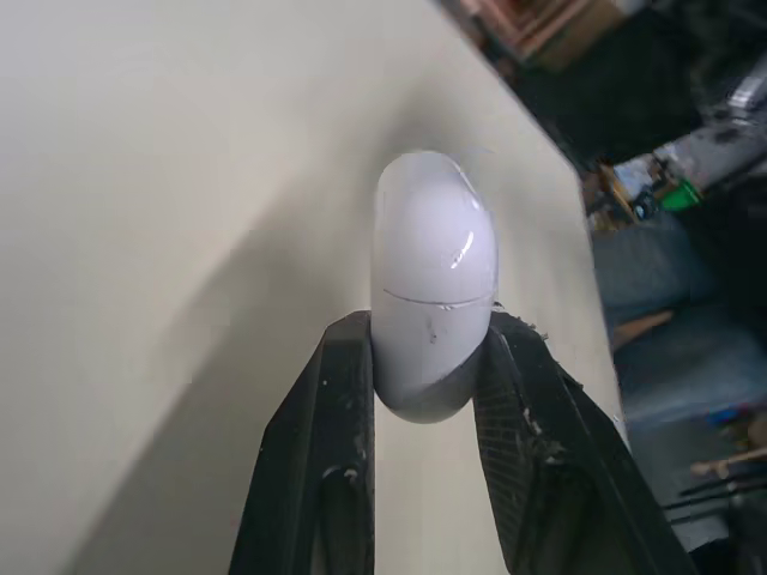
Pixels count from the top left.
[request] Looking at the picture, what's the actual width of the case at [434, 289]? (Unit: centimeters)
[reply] 1.9cm.
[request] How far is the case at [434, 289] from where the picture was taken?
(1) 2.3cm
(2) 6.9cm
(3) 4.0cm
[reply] (2) 6.9cm
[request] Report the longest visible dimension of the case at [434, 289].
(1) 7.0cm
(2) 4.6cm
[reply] (2) 4.6cm
